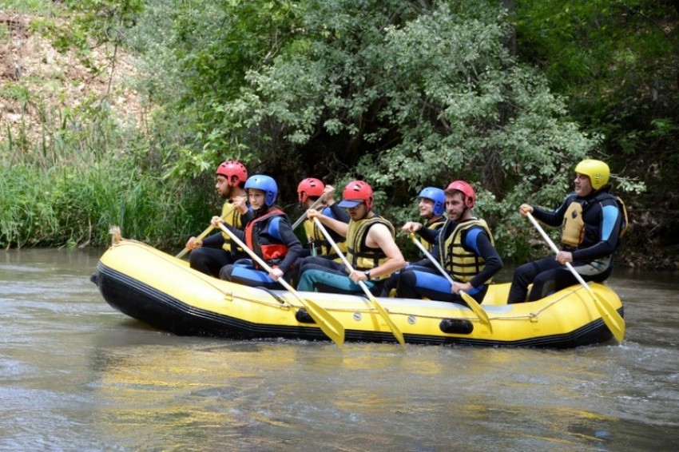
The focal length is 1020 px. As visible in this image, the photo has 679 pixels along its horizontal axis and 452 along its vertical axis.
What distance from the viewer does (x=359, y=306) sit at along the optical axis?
23.5 feet

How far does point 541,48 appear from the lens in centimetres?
1293

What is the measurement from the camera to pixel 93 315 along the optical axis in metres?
8.22

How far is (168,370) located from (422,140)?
240 inches

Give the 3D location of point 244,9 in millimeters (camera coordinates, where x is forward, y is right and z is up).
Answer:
(12062, -1117, 2549)

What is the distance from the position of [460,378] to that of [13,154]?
9228 millimetres

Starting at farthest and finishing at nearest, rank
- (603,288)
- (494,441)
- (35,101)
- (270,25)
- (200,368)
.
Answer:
(35,101), (270,25), (603,288), (200,368), (494,441)

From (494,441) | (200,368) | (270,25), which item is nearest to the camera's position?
(494,441)

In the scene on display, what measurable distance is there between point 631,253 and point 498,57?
11.8 feet

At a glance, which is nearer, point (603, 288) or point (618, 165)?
point (603, 288)

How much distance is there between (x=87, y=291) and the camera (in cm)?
952

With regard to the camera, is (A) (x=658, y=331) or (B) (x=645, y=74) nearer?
(A) (x=658, y=331)

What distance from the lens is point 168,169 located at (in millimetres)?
12844

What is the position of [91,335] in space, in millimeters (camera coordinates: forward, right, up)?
(7297, -1770, -778)

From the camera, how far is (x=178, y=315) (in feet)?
23.2

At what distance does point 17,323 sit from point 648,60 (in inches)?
360

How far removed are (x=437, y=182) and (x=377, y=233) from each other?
5.42 meters

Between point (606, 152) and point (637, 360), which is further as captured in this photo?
point (606, 152)

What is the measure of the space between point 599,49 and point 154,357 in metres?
8.66

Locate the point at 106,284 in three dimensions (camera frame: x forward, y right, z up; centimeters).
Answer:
(713, -162, -41)

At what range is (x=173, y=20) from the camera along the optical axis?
13375mm

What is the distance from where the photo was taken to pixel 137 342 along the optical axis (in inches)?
275

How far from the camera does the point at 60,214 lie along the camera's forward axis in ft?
42.3
